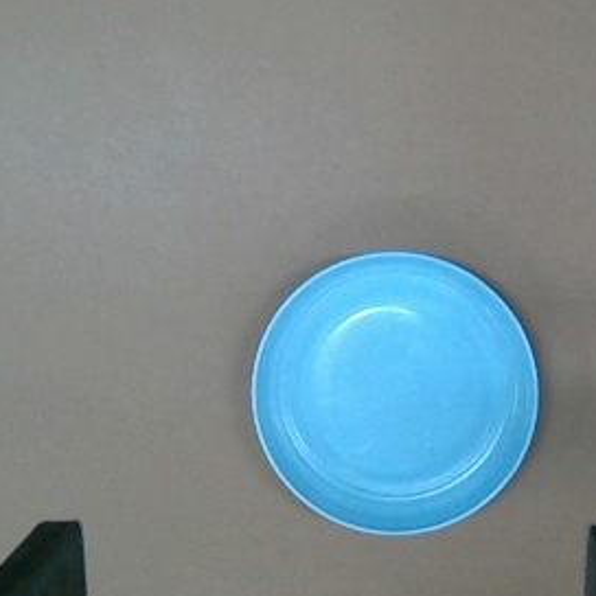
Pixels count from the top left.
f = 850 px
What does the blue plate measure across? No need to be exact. 202mm.
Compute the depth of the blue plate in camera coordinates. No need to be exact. 611mm.
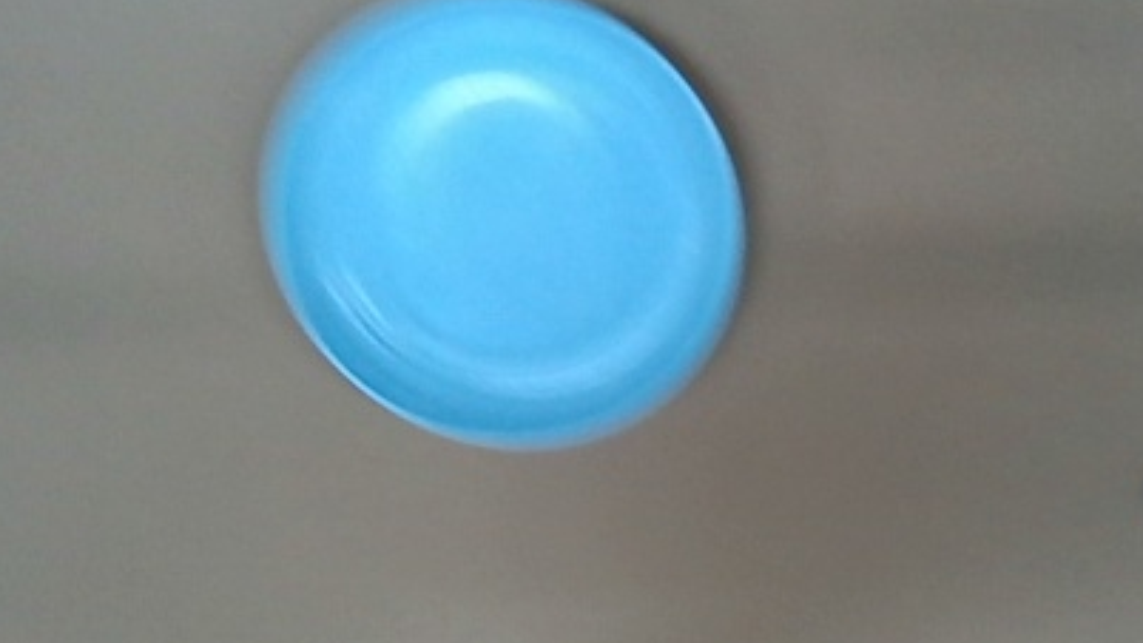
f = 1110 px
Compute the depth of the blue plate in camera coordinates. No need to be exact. 487mm.
